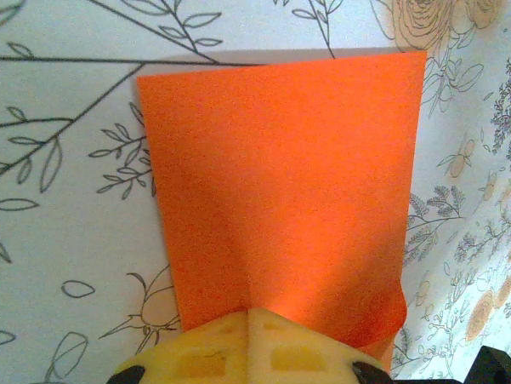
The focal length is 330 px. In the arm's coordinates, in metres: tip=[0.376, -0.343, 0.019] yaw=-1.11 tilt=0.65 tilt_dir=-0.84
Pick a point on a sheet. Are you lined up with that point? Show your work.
Sheet: at (282, 171)
Where the gripper would land if lowered straight down: (247, 325)
Offset right in the picture ≈ 0.010 m
Offset up in the picture ≈ 0.044 m
Picture right, in the arm's axes = (cos(yaw), sin(yaw)) = (cos(-1.11), sin(-1.11)) = (0.445, -0.896)
Picture up, in the arm's axes = (-sin(yaw), cos(yaw)) = (0.896, 0.445)
Move = offset right × picture right + offset up × picture up = 0.010 × (0.445, -0.896) + 0.044 × (0.896, 0.445) = (0.044, 0.011) m
Goal = tip + move = (0.376, -0.343) + (0.044, 0.011) = (0.420, -0.332) m
Length of the move = √(0.044² + 0.011²) = 0.045 m
Lined up (within 0.02 m)? 0.045 ≥ 0.02, so no
